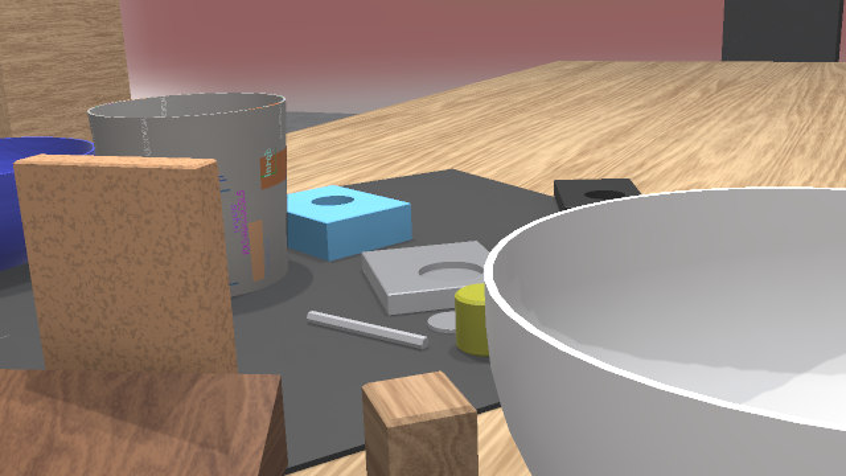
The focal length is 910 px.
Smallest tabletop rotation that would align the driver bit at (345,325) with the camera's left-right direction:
35°
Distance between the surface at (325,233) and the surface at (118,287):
20.3 centimetres
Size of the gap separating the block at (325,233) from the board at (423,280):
2.5 centimetres
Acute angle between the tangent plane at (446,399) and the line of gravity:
90°
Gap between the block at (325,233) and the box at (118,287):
18.6 centimetres
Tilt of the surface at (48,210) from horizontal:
90°
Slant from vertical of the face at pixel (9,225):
32°
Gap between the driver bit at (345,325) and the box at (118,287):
8.8 centimetres
